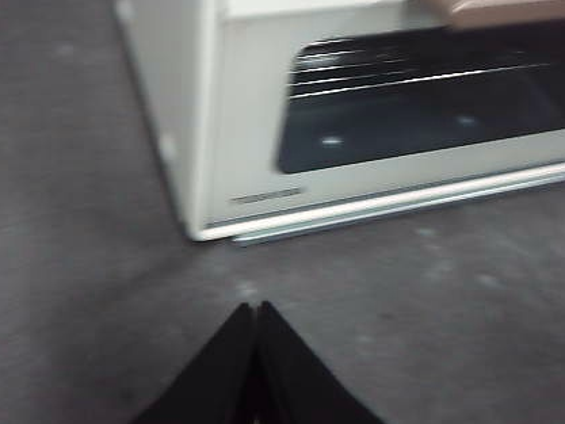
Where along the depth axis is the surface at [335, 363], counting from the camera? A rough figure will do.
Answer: approx. 13 in
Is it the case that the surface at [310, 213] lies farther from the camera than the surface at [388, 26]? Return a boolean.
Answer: true
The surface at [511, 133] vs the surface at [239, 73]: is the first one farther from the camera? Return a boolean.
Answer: true
